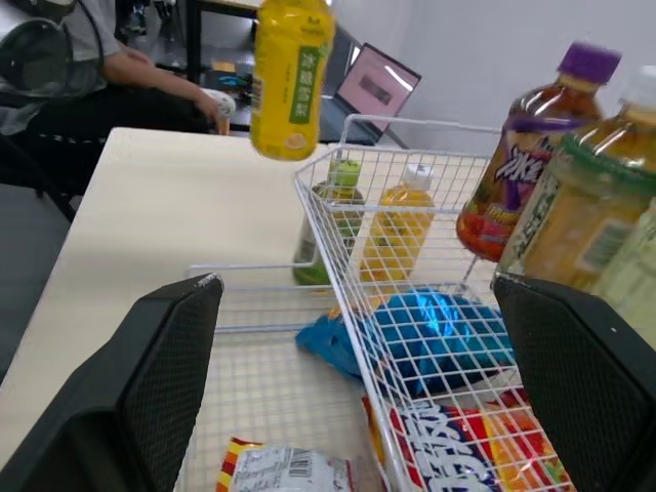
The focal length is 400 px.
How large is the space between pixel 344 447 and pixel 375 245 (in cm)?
21.1

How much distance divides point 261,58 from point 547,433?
26.7 centimetres

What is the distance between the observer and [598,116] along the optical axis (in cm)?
25.6

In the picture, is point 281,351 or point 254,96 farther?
point 281,351

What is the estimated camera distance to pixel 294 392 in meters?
0.39

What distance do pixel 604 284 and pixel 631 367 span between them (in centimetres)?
16.9

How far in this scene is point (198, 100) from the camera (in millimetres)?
1253

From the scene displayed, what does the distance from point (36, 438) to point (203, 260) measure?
45.3 centimetres

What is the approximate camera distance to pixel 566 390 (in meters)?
0.07

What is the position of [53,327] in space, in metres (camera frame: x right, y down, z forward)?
(-0.270, 0.077, 0.391)

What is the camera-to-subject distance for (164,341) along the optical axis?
0.224ft

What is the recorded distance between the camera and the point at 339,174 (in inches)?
14.54

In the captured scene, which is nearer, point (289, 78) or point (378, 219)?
point (289, 78)

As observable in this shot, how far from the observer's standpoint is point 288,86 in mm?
276

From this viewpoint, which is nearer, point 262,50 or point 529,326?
point 529,326

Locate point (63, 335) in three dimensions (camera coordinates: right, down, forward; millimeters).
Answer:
(-259, 85, 387)

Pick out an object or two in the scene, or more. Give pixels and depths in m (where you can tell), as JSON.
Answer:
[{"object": "person", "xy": [103, 72]}, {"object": "open laptop", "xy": [378, 85], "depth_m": 1.233}]

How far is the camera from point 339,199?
0.39 meters
